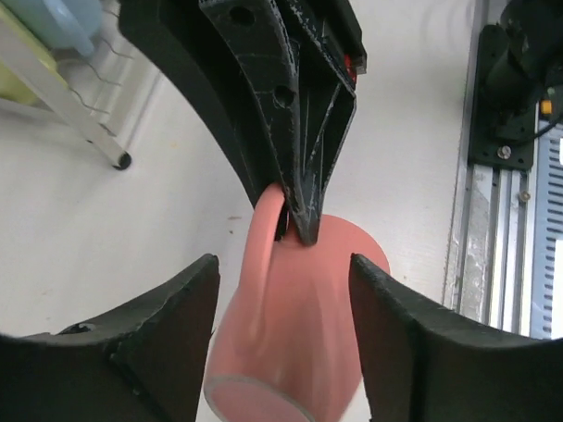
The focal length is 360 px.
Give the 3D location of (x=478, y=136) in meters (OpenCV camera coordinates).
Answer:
(0.228, -0.086, 0.417)

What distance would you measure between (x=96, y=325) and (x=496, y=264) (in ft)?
1.33

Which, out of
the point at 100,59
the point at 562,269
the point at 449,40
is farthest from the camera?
the point at 449,40

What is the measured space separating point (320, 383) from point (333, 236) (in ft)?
0.25

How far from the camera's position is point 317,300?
0.532 ft

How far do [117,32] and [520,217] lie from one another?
1.691ft

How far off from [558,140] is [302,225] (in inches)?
16.16

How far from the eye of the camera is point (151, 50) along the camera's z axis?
0.13m

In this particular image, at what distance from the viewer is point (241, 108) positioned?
0.16 metres

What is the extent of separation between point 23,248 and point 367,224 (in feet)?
1.25

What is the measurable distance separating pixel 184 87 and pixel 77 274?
0.33 meters

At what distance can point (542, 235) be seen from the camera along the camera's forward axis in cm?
38.7

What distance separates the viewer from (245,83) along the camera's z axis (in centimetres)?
15.3

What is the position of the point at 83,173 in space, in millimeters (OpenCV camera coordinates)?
(-233, -44, 428)

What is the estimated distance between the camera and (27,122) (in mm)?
452

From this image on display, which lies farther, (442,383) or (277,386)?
(277,386)

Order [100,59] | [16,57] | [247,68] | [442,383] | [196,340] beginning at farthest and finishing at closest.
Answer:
[100,59] > [16,57] > [247,68] > [196,340] > [442,383]

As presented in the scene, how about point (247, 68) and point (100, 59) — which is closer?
point (247, 68)

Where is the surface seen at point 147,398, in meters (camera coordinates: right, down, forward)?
(-0.027, 0.038, 0.072)

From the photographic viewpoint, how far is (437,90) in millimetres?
444

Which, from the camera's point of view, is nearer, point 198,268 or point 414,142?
point 198,268

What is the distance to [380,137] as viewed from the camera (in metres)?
0.43

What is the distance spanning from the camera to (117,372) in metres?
0.06
